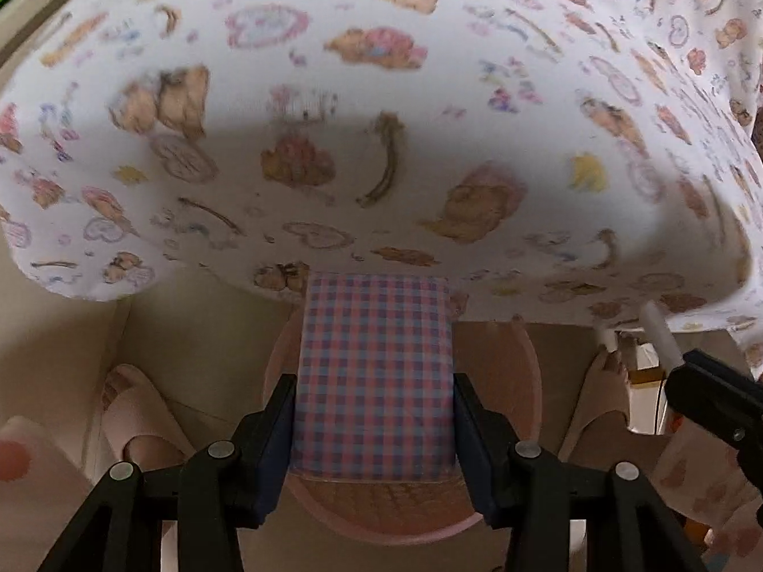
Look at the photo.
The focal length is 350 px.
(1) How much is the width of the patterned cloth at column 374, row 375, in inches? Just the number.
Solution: 1.9
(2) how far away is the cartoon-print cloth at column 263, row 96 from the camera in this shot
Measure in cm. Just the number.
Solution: 8.4
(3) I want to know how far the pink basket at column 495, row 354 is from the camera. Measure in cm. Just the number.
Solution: 33.3
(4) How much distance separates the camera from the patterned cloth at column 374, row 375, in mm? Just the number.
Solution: 107
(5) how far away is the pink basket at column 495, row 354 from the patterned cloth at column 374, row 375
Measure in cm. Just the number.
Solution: 26.1
